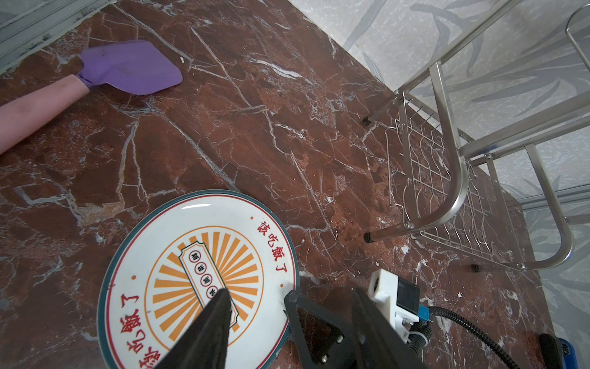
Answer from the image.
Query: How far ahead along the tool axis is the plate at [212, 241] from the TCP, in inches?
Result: approximately 4.4 in
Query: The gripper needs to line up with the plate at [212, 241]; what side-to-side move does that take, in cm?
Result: left 8.5 cm
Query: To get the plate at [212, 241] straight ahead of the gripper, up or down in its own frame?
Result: down
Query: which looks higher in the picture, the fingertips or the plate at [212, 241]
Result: the plate at [212, 241]
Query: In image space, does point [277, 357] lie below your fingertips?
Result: yes
